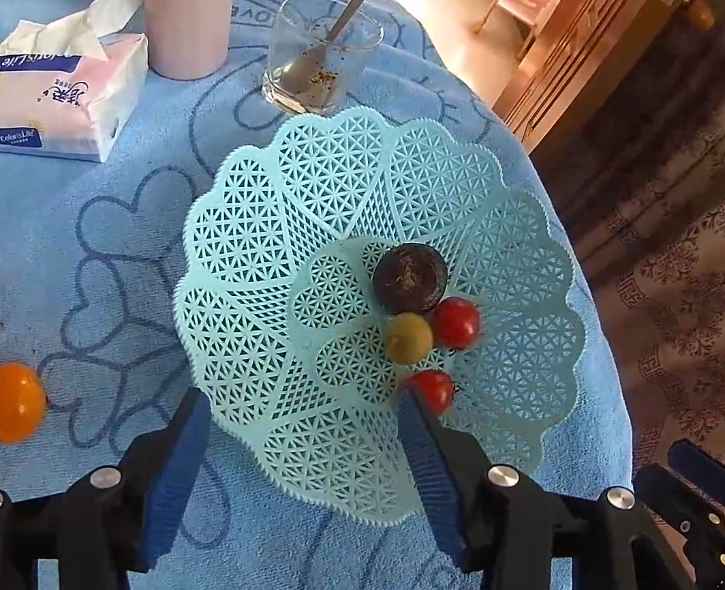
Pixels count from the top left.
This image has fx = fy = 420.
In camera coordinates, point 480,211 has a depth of 256 mm.
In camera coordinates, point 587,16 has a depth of 718 mm.
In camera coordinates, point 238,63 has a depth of 289 mm.
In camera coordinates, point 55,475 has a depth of 153 mm.
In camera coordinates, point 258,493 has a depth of 186 mm.
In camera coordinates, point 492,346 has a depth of 245 mm.
